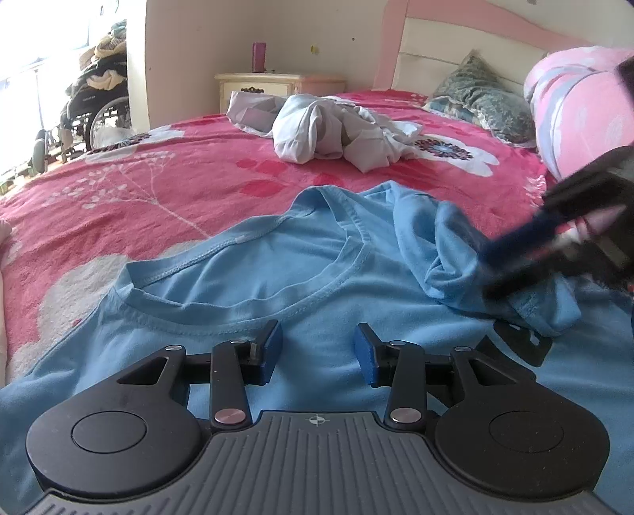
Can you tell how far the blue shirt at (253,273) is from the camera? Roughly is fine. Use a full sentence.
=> Looking through the camera, the blue shirt at (253,273) is about 20 centimeters away.
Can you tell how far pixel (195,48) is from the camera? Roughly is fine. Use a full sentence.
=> Looking through the camera, pixel (195,48) is about 113 centimeters away.
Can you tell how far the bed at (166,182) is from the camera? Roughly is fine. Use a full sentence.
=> Looking through the camera, the bed at (166,182) is about 31 centimeters away.
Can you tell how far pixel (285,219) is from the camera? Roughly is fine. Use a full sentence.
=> Looking through the camera, pixel (285,219) is about 25 centimeters away.
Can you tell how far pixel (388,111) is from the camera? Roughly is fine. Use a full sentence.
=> Looking through the camera, pixel (388,111) is about 76 centimeters away.
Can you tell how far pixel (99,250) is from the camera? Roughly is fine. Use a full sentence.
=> Looking through the camera, pixel (99,250) is about 21 centimeters away.
